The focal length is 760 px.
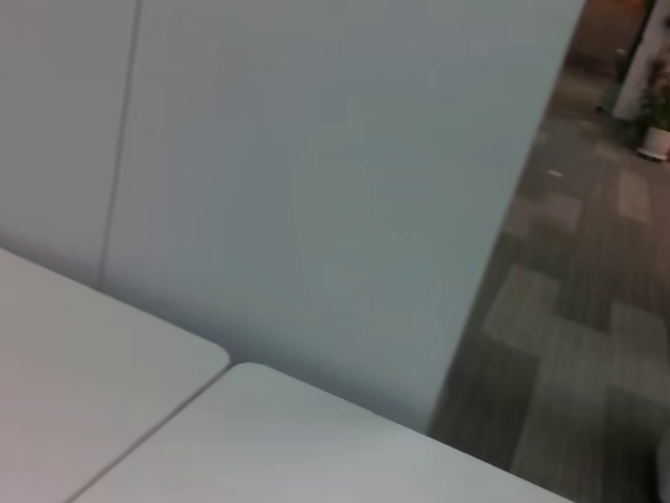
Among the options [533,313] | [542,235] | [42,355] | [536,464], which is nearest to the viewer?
[42,355]

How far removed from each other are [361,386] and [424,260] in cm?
15.6

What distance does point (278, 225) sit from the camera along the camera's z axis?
764 millimetres

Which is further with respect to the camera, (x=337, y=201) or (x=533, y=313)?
(x=533, y=313)

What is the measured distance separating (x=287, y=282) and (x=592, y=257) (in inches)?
128.66

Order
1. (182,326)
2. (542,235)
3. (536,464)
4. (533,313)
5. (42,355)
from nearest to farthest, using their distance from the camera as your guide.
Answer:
(42,355) < (182,326) < (536,464) < (533,313) < (542,235)

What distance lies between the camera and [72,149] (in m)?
0.818

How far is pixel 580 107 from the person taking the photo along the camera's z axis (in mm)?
7733

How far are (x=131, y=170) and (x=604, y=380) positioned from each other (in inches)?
84.86

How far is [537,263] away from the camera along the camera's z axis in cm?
349.5

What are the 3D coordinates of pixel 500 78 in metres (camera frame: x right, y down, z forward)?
(0.139, -0.145, 0.653)

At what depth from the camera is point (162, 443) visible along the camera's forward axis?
0.632m

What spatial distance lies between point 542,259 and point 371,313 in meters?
2.953

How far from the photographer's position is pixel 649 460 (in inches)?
85.68

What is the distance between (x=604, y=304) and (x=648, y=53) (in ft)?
15.659

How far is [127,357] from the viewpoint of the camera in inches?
28.80

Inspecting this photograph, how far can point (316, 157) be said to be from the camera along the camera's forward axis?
2.391ft

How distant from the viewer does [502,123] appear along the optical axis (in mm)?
664

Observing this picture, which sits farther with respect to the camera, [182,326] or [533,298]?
[533,298]

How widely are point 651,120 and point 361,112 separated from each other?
7.126 meters

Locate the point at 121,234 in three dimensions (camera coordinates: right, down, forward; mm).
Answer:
(-232, -18, 832)

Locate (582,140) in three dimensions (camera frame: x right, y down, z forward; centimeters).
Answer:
(210.0, -94.4, 660.3)
